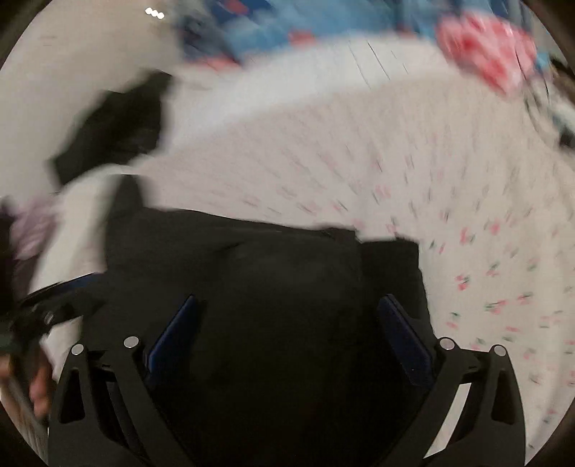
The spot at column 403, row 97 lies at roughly 318 millimeters from the camera.
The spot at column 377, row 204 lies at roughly 227 millimeters from the camera.
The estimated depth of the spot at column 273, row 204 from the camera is 283 millimeters.
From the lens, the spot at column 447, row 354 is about 56 millimeters away.
